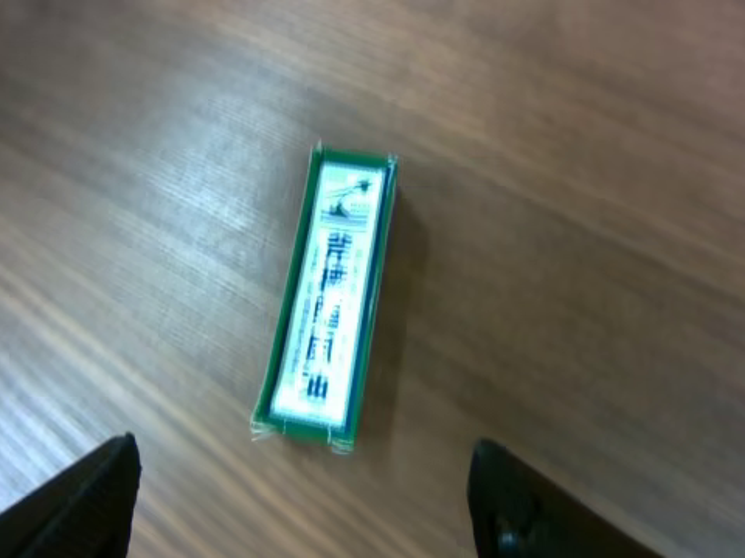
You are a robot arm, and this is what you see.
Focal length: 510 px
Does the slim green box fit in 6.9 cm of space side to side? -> yes
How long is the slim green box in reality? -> 9.3 cm or so.
